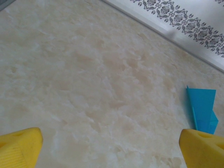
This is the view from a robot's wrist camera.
Horizontally, the paper plane at (203, 109) is offset from the gripper to the right.
The forward offset of the paper plane at (203, 109) from the gripper's fingertips along the tool axis is 0.252 m.
